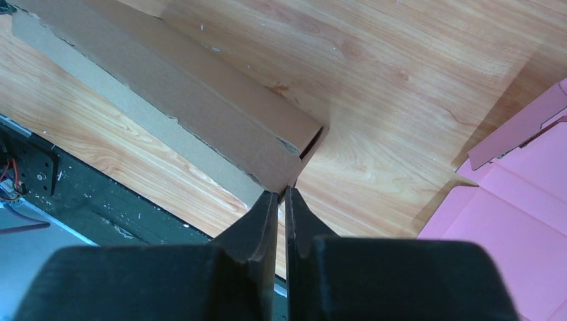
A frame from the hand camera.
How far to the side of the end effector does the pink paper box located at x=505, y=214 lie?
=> 8.0in to the right.
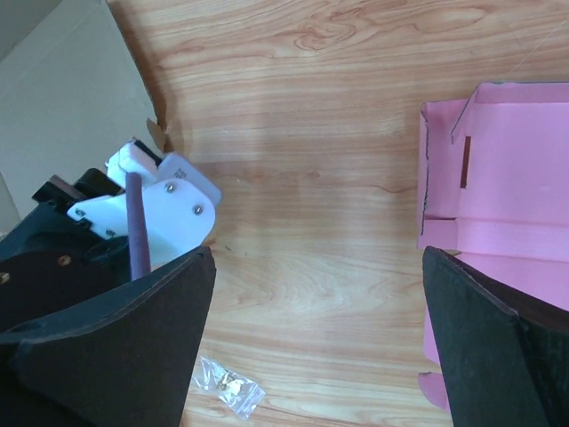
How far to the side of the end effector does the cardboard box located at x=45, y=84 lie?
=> 10.0in to the left.
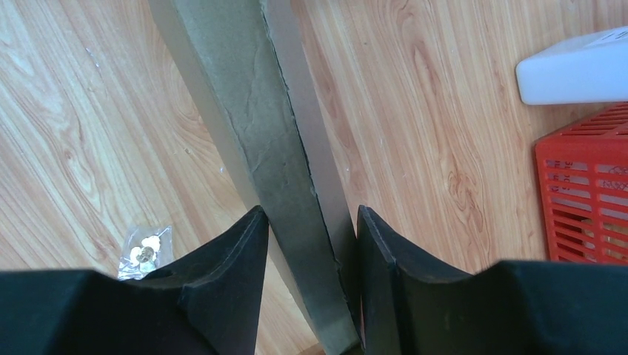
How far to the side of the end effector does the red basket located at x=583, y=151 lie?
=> 10.0in to the right.
